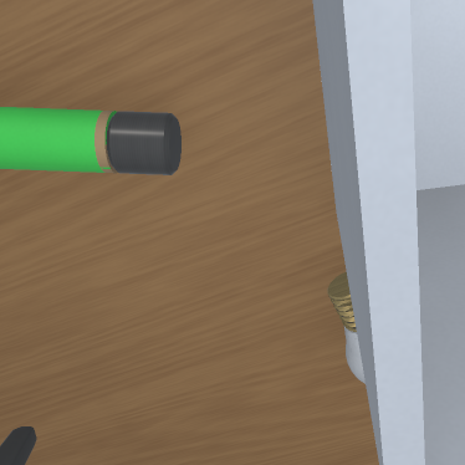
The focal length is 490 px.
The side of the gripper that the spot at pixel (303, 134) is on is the right.
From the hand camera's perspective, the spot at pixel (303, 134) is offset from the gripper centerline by 2.4 in up.
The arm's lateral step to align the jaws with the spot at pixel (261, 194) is 0.3 in right.
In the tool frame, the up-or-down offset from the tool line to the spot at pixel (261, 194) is 1.7 in up.
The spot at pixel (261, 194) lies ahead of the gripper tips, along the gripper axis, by 1.5 in.
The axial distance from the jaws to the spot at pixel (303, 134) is 1.5 in.
